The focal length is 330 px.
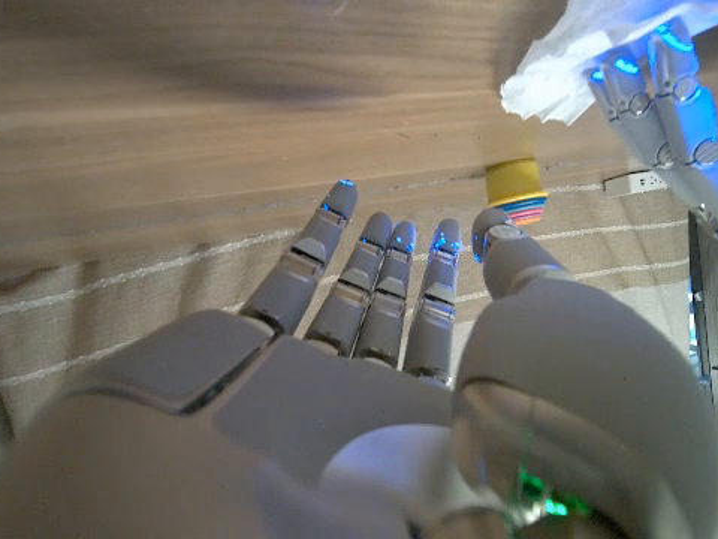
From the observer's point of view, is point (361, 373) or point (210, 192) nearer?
point (361, 373)

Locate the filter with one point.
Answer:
(561, 78)

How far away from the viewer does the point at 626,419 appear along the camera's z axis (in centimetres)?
4.4

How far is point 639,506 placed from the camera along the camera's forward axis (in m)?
0.041

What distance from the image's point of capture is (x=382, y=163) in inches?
12.09

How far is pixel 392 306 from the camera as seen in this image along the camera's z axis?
0.387ft

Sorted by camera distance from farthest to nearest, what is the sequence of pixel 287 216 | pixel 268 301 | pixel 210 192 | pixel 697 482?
pixel 287 216 → pixel 210 192 → pixel 268 301 → pixel 697 482

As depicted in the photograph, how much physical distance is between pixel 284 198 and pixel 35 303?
550 mm

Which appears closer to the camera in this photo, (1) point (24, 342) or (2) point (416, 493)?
(2) point (416, 493)

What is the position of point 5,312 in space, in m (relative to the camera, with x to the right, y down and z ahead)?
(-0.588, 0.069, 0.646)

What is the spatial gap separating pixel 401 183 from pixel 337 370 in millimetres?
349

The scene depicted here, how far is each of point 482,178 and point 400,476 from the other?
0.432m

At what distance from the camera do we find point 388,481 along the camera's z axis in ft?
0.174

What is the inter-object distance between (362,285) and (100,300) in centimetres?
71.5

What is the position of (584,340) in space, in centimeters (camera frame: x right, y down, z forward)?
(3.8, 1.1, 5.1)

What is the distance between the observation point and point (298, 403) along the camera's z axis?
0.062 metres

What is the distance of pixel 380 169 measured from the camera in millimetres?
326

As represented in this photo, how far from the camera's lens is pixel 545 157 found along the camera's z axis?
0.363m
